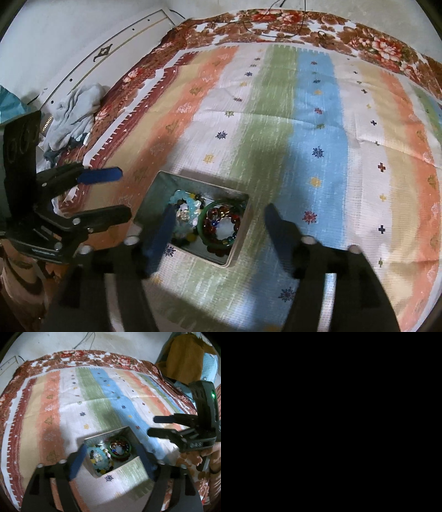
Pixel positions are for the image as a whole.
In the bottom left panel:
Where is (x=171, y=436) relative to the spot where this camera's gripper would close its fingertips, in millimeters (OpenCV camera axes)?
(91, -15, -26)

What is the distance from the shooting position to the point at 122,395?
17.28 inches

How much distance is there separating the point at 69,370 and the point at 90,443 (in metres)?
0.56

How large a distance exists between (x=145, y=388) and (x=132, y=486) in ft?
2.11

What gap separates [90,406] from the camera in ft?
1.10

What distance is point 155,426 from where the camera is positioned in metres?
0.37

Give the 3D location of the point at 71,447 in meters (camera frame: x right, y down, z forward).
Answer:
(-0.117, 0.070, 0.221)

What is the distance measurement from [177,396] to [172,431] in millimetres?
1041

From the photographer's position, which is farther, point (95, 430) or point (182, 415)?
point (95, 430)

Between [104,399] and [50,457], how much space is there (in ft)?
1.05

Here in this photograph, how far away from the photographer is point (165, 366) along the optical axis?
95.1cm

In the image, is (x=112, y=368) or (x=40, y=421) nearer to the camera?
(x=40, y=421)

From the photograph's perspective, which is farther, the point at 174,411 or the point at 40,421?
the point at 174,411

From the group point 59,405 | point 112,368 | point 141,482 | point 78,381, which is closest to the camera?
point 141,482

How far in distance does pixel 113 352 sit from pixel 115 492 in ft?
4.21

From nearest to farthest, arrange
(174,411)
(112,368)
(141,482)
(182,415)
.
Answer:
(182,415) → (141,482) → (174,411) → (112,368)

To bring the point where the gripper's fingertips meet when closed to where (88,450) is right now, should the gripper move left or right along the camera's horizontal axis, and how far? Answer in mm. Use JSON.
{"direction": "left", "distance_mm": 66}

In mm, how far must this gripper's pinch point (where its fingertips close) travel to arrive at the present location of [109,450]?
119

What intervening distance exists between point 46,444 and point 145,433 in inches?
14.06

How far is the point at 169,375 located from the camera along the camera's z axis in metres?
0.90

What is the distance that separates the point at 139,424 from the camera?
1.155 ft

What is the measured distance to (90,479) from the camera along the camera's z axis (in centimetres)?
18.5

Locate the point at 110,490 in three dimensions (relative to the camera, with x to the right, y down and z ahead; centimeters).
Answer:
(-0.5, 18.2, 18.0)

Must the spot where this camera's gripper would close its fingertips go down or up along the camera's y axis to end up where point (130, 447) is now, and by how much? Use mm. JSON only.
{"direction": "down", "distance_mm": 39}

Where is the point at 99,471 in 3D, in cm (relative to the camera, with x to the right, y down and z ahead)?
(-3.3, 13.2, 20.5)

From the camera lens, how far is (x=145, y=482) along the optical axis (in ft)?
0.70

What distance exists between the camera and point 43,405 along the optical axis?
0.882ft
